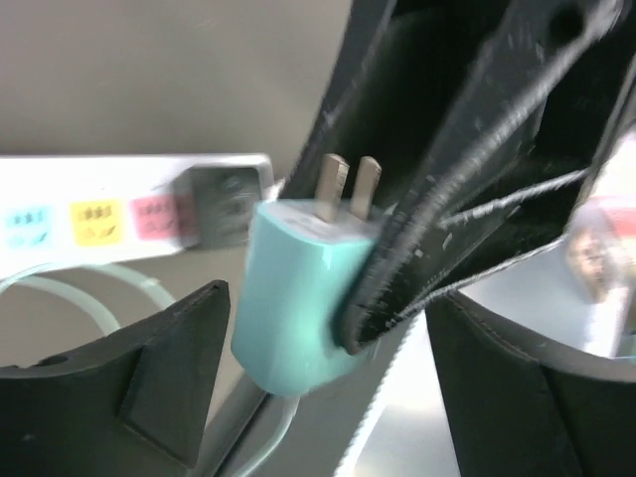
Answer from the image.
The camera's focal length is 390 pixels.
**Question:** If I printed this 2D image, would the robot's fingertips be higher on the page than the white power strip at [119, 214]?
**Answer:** No.

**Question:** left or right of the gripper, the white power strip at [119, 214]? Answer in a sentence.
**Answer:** In this image, the white power strip at [119, 214] sits on the gripper's left.

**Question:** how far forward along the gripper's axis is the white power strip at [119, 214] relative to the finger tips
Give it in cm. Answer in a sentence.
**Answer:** Measured along the approach axis, the fingertips are short of the white power strip at [119, 214] by 11.8 cm.

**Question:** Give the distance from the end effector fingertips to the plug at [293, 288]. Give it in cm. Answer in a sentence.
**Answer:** The Euclidean distance from the gripper fingertips to the plug at [293, 288] is 6.6 cm.

